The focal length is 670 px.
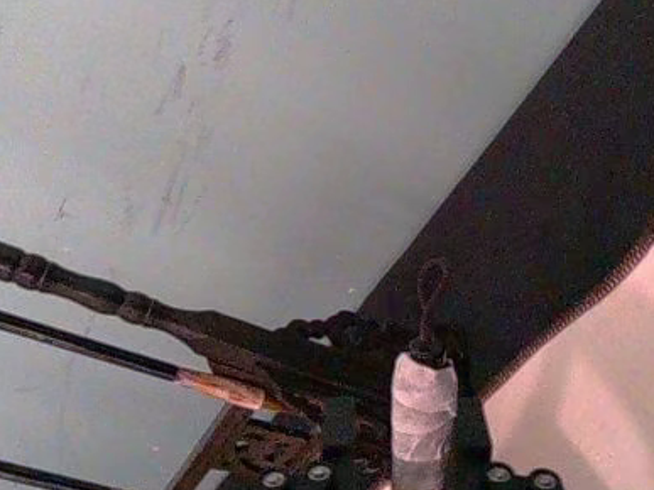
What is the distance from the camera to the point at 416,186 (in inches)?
17.11

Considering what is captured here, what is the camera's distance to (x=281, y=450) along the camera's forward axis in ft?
1.120

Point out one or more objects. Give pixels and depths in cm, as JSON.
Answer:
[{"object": "end cap", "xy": [414, 414], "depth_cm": 14.1}]

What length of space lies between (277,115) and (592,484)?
0.862 ft

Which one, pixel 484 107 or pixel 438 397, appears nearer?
pixel 438 397

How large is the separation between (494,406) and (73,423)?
46.7 cm

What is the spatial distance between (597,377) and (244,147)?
25.4cm

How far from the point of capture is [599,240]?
27.6 cm

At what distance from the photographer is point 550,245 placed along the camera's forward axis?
0.307 metres

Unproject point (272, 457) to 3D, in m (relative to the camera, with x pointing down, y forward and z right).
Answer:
(0.108, 0.347, -0.027)

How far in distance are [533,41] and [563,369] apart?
190 mm

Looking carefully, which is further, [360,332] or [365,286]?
[365,286]

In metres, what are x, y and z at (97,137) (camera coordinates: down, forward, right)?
(-0.066, 0.414, -0.140)

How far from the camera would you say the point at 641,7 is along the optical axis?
0.980ft

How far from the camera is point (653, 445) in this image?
0.214 m

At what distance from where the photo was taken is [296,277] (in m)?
0.497

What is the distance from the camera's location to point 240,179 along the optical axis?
434mm

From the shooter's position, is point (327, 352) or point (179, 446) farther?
point (179, 446)
